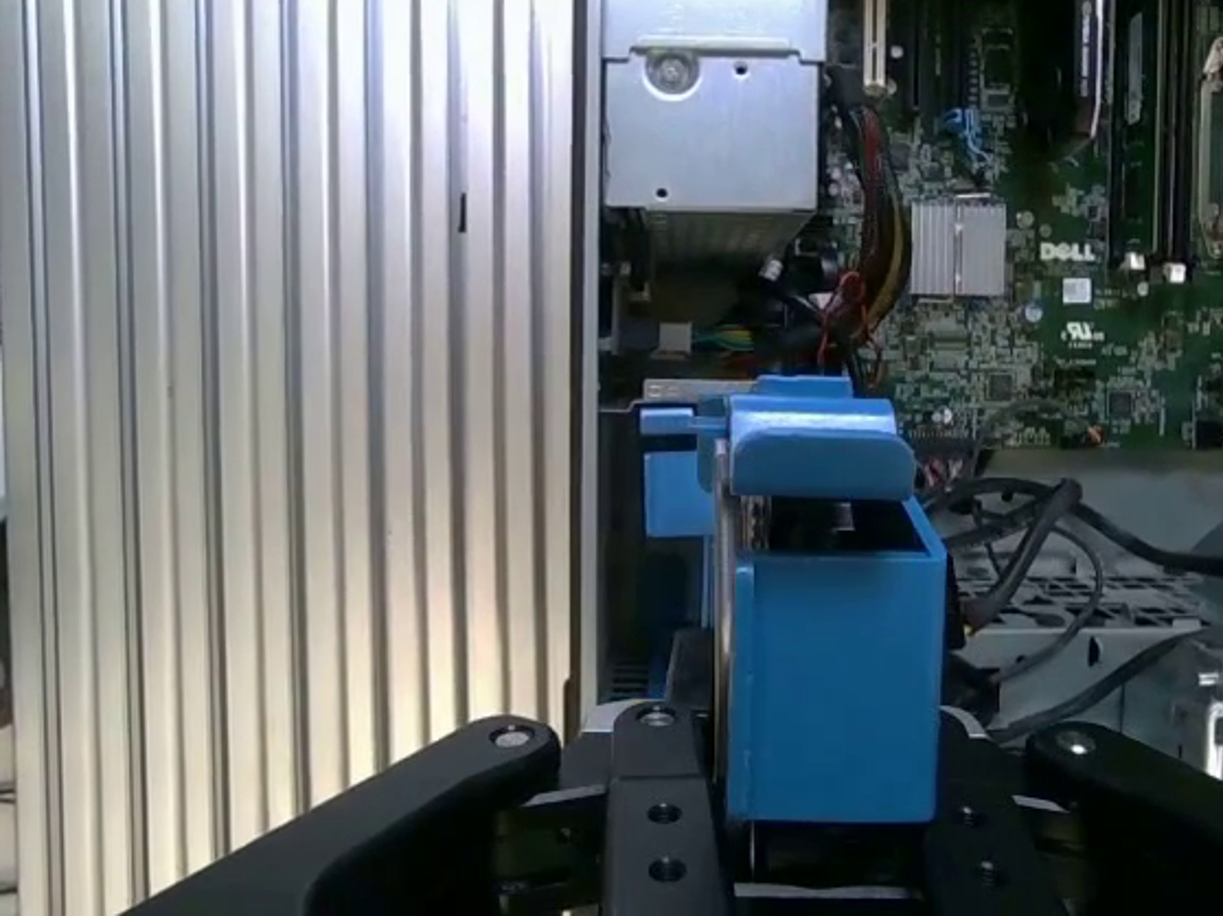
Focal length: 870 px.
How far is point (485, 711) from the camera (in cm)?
41.7
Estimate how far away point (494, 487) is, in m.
0.416
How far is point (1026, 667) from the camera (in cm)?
33.0
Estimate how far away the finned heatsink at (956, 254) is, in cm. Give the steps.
True size ~ 4.3 cm
Edges: (956, 200), (956, 294)
Apparent size = 294 - 200 = 94 px
Depth = focal length * true size / apparent size = 870 * 4.3 / 94 = 39.8 cm
